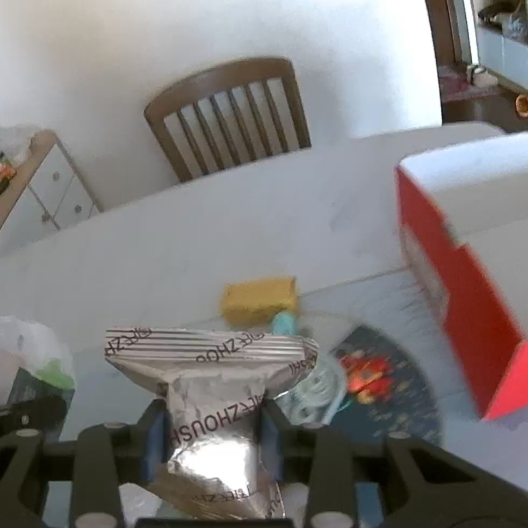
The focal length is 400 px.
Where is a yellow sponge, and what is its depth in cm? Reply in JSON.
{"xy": [259, 299], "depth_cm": 37.6}
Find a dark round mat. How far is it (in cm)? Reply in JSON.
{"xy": [391, 395], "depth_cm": 30.1}
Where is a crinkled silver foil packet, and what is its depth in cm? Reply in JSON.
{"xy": [208, 373], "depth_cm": 14.1}
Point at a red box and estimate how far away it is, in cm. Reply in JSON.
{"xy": [471, 291], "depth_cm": 23.5}
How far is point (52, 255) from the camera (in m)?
0.652
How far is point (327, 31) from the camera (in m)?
0.962
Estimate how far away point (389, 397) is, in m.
0.300
